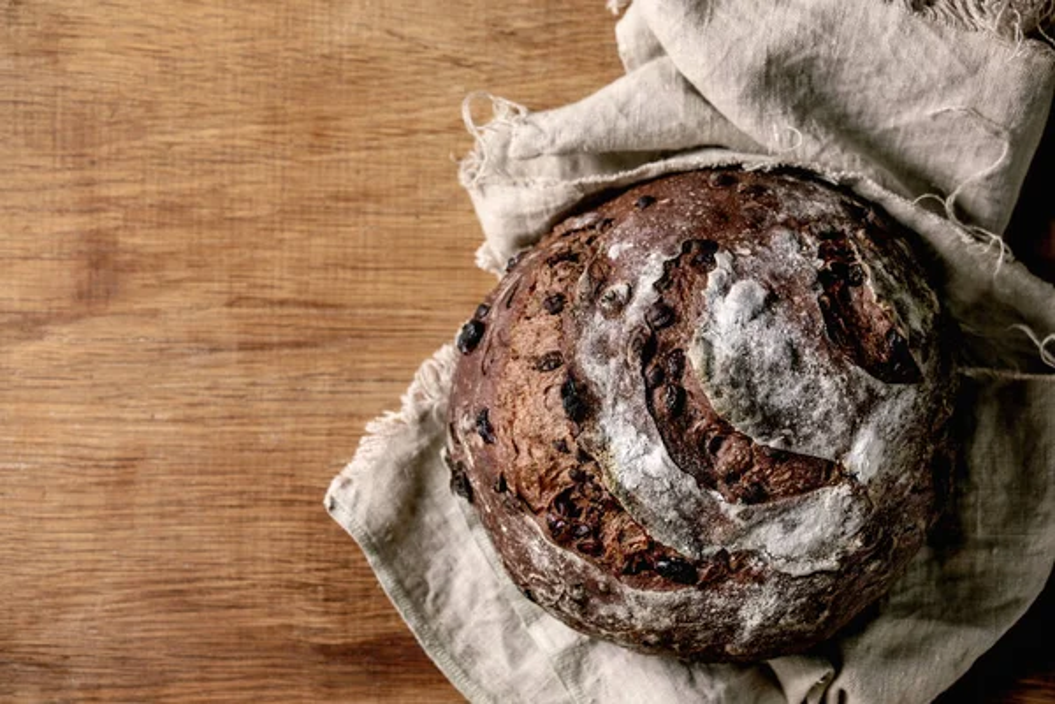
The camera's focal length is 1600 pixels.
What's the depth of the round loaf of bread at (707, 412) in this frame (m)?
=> 0.655
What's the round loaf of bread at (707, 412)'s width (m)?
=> 0.210
